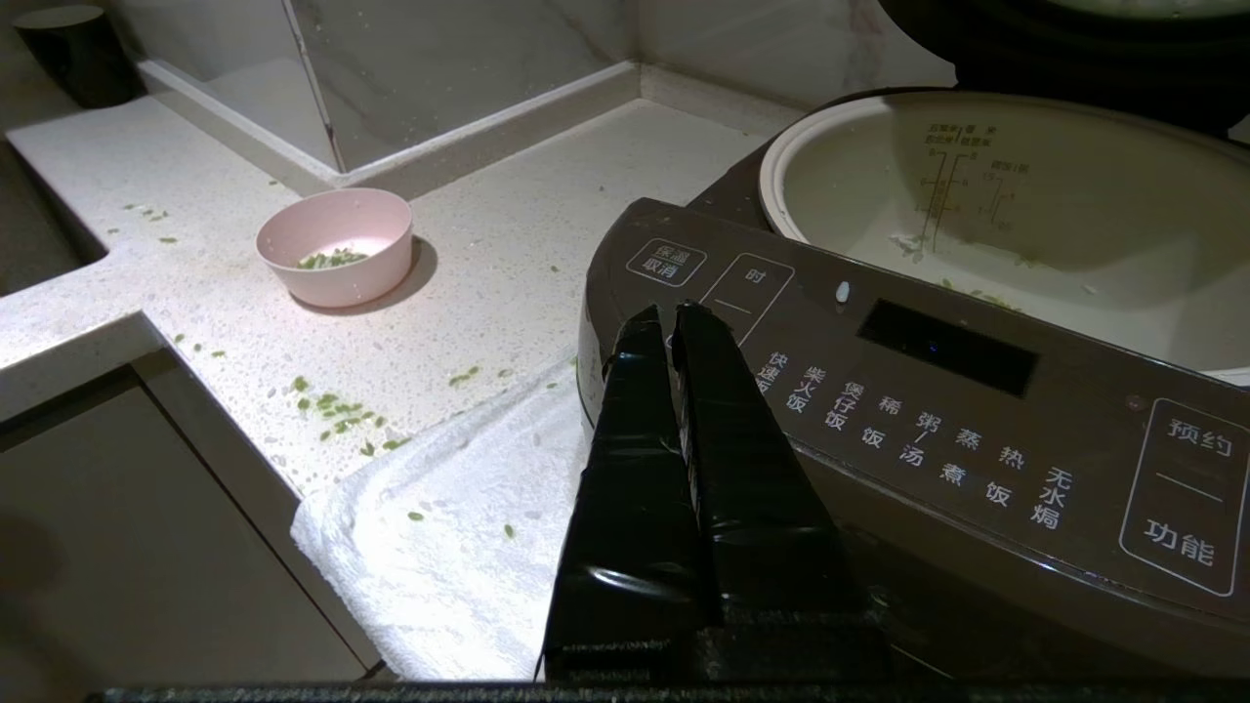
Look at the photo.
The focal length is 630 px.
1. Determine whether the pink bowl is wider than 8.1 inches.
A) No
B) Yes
A
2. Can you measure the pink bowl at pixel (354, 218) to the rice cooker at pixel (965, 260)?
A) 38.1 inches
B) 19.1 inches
B
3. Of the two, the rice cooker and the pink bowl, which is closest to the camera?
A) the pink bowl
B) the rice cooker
B
